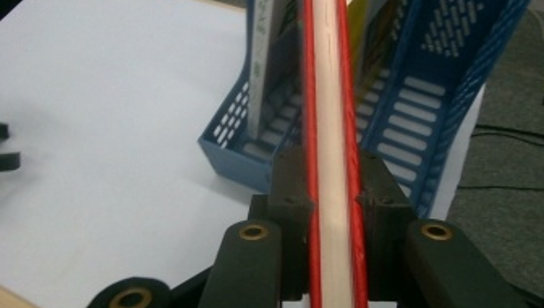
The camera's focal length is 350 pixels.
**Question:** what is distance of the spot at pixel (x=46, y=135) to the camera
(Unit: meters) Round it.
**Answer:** The camera is 0.52m from the spot at pixel (x=46, y=135).

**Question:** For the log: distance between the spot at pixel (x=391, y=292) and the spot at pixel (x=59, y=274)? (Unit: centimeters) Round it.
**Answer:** I get 46cm.

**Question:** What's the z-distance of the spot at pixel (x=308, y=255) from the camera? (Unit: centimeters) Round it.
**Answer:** Roughly 8cm.

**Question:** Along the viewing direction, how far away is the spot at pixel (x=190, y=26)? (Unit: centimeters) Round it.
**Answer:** 59cm from the camera.

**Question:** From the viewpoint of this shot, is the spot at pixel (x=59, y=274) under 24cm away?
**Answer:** no

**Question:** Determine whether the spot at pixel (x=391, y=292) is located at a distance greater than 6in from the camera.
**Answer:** no

